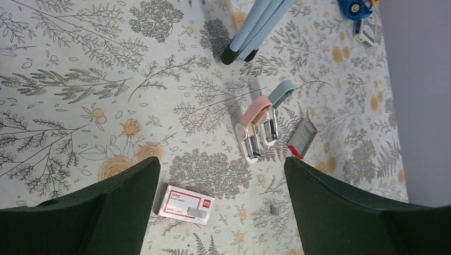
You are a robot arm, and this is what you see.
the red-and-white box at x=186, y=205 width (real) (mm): 36
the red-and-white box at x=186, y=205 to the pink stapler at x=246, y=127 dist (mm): 131
